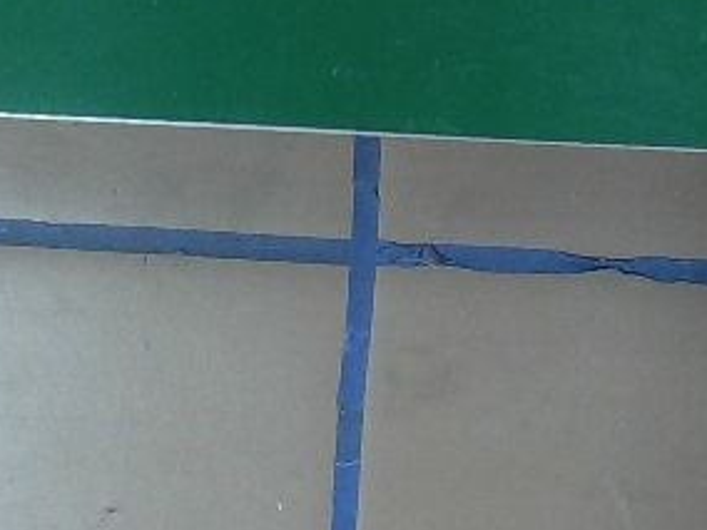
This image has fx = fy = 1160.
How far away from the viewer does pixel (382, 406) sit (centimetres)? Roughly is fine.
45 cm

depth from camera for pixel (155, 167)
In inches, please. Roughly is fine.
17 in

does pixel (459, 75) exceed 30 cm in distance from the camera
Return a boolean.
true

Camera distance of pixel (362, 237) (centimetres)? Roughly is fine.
44 cm

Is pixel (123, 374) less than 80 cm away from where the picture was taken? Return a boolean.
true

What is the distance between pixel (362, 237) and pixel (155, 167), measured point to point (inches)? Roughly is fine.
3 in

